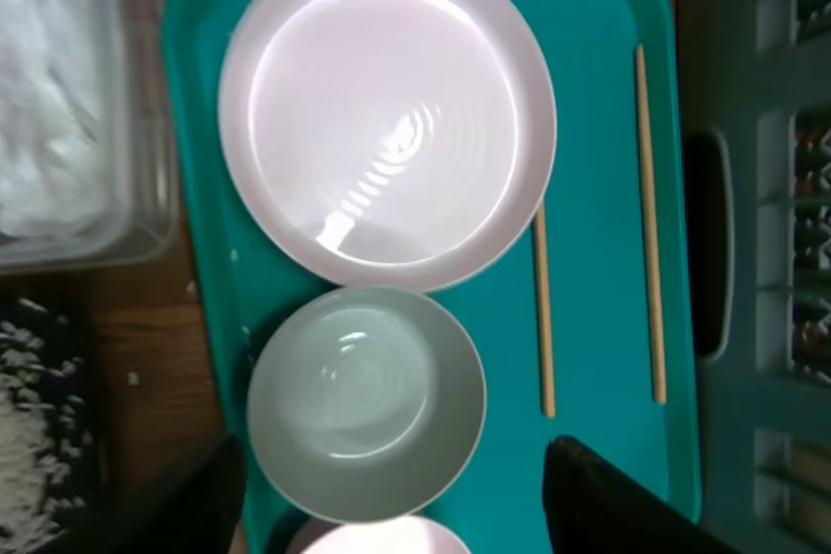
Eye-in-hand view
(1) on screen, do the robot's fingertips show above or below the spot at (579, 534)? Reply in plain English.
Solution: The robot's fingertips appear above the spot at (579, 534) in the picture.
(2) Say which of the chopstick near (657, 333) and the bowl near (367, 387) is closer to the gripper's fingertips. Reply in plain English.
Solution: Go with the bowl.
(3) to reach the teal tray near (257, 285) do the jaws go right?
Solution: no
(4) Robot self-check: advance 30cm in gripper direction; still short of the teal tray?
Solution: no
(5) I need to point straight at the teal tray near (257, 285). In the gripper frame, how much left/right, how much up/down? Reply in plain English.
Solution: It's 7.7cm left and 5.3cm down in the gripper's frame.
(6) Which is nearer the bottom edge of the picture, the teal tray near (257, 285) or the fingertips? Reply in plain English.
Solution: The fingertips are closer to the bottom edge than the teal tray near (257, 285).
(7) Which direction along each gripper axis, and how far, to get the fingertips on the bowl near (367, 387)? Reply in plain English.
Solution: The hand-frame displacement from the fingertips to the bowl near (367, 387) is 1.7cm left, 11.3cm down and 16.4cm forward.
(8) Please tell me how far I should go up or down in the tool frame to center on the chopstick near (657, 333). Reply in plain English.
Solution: The gripper's vertical error to the chopstick near (657, 333), expressed in its own frame, is 11.2cm down.
